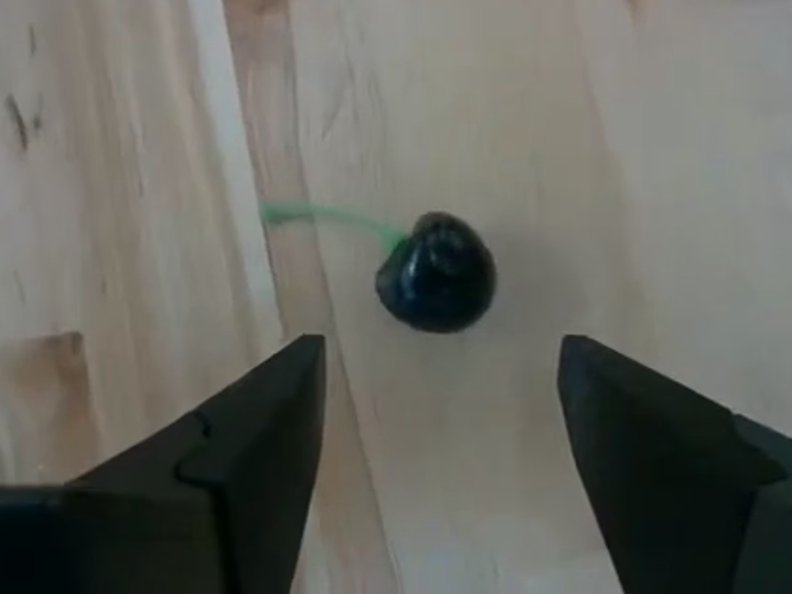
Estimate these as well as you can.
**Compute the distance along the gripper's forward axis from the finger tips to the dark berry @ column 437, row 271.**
2.6cm

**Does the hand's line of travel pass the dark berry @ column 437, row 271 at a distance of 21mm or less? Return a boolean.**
true

